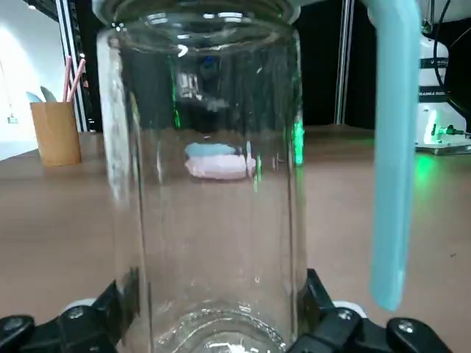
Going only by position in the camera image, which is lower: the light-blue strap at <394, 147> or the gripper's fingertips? The gripper's fingertips
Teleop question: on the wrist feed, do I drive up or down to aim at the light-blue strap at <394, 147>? Up
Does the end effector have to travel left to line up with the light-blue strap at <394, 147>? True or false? False
